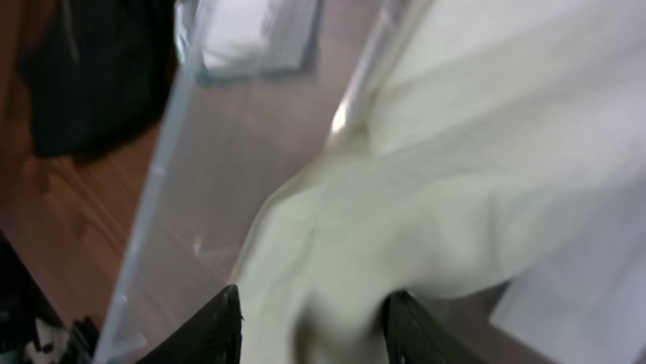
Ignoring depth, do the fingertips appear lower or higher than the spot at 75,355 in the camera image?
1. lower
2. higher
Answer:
2
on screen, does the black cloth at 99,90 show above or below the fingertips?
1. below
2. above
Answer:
2
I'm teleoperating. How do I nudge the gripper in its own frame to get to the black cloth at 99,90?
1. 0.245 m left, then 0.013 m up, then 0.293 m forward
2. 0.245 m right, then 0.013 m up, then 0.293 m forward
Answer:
1
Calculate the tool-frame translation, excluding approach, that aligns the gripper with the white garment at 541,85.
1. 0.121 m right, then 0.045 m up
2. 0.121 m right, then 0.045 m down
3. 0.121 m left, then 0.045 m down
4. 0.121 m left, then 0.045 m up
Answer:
1
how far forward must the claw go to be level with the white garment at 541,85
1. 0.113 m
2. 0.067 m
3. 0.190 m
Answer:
1
